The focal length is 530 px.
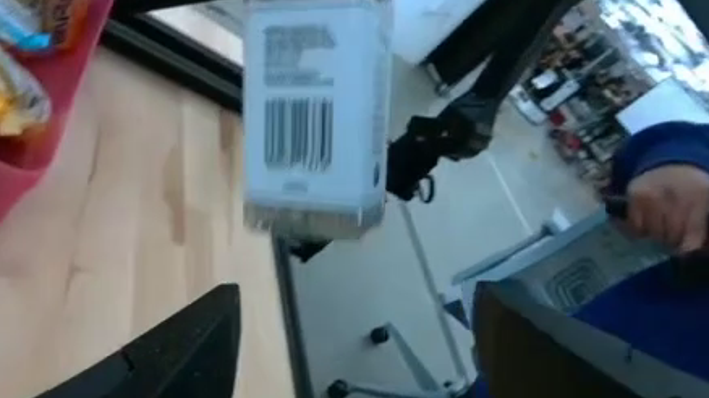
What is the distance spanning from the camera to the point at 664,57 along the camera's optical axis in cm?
440.7

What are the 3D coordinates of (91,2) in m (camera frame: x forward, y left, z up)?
(0.408, 0.212, 0.159)

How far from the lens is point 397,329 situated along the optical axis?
2057 millimetres

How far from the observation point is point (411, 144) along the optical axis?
746 millimetres

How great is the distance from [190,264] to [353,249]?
180.0 cm

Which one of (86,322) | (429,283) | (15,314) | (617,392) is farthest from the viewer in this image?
(429,283)

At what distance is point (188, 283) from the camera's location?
403 mm

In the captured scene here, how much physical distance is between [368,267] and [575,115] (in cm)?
339.6

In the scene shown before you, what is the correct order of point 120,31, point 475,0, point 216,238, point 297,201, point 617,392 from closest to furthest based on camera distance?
1. point 617,392
2. point 297,201
3. point 216,238
4. point 120,31
5. point 475,0

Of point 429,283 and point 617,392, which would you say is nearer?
point 617,392

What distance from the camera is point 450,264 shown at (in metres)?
2.773

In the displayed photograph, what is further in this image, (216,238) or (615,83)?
(615,83)

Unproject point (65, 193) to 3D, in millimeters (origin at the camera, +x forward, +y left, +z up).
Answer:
(372, 215, 4)

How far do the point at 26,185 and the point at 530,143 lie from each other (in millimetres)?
5144

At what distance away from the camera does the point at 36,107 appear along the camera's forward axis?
31.8 centimetres

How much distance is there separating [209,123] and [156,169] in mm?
118

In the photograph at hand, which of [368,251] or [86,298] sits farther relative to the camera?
[368,251]

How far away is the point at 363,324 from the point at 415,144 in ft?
4.291

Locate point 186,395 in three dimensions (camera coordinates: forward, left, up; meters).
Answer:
(0.072, 0.024, -0.028)

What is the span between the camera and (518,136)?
16.390 ft

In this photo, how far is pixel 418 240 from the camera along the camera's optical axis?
8.792 feet

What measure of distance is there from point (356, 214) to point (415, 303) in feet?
7.132

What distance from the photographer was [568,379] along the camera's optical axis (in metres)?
0.075
